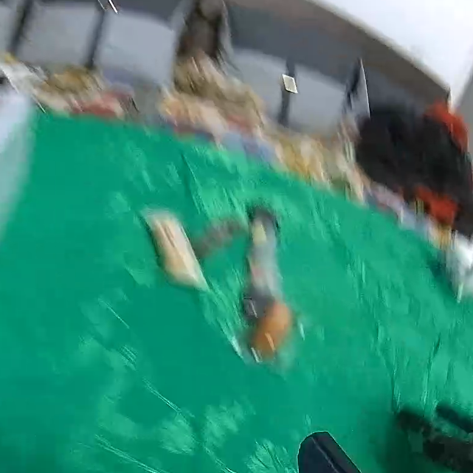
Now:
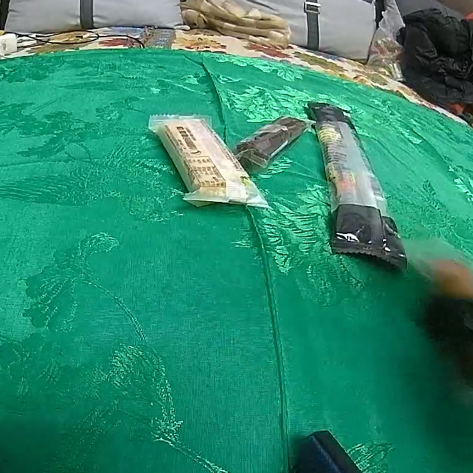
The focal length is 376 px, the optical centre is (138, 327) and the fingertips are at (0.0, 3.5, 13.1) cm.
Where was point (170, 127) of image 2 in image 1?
[157, 223]
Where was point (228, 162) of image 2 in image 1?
[188, 253]
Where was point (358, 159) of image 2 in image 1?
[271, 255]
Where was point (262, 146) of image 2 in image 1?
[210, 244]
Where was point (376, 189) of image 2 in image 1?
[277, 277]
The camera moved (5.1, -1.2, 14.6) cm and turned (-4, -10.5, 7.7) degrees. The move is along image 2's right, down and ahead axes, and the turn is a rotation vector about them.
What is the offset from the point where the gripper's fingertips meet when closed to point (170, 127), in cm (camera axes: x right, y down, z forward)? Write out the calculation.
In image 1: (157, 223)
Lens distortion: too large to triangulate
Depth by eye ≈ 20.8 cm
Right of the camera ≈ 2.0 cm
Down from the camera ≈ -12.3 cm
Offset = (right, down, depth) - fingertips = (2.0, -12.3, 20.8) - (0.0, 3.5, 13.1) = (2.0, -15.8, 7.7) cm
Between the fingers? no
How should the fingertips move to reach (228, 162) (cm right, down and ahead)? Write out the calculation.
In image 1: (188, 253)
Lens distortion: too large to triangulate
Depth by eye ≈ 18.4 cm
Right of the camera ≈ 4.9 cm
Down from the camera ≈ -8.9 cm
Offset = (right, down, depth) - fingertips = (4.9, -8.9, 18.4) - (0.0, 3.5, 13.1) = (4.9, -12.4, 5.3) cm
Between the fingers? no
